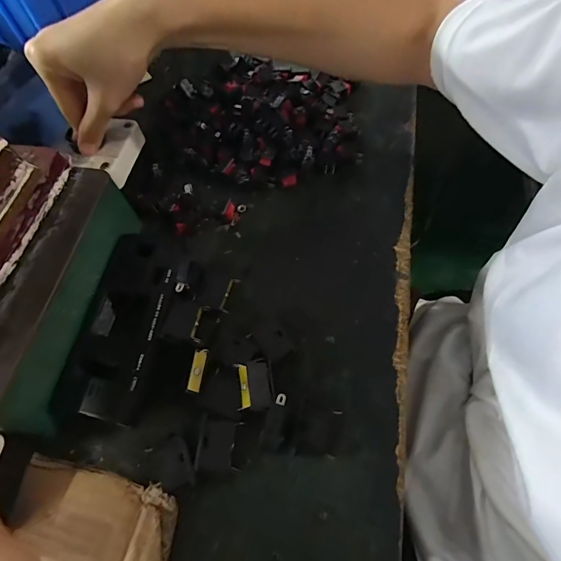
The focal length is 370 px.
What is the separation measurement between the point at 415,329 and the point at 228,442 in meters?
0.244

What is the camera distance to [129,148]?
0.322m

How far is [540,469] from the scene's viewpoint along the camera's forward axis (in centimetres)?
19.6

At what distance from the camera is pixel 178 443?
0.816ft

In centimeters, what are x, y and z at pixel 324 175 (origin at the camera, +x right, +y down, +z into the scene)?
(4.1, -9.7, 34.3)

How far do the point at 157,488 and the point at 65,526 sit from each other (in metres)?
0.062

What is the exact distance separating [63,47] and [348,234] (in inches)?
9.51

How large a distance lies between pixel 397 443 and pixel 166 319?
182mm

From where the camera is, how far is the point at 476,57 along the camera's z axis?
0.250m

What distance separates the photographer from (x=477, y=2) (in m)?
0.258

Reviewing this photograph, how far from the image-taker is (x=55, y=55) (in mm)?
239

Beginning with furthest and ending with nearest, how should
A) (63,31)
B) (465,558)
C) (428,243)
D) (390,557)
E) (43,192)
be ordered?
(428,243)
(465,558)
(43,192)
(63,31)
(390,557)

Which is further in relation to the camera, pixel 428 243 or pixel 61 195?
pixel 428 243

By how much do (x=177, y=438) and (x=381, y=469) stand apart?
0.137 m

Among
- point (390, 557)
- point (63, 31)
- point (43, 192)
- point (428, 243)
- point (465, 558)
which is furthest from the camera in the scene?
point (428, 243)

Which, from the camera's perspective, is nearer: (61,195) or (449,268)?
(61,195)

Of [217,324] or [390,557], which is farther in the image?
[217,324]

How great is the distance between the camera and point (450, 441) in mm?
324

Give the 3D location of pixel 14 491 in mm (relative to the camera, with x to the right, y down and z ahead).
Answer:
(-175, 139, 244)

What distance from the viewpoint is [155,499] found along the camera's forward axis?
239mm

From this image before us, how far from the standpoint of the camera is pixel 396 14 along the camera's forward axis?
0.276 metres

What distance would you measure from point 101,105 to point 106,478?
26.1 centimetres

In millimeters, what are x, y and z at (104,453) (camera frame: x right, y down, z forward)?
(-123, 121, 260)
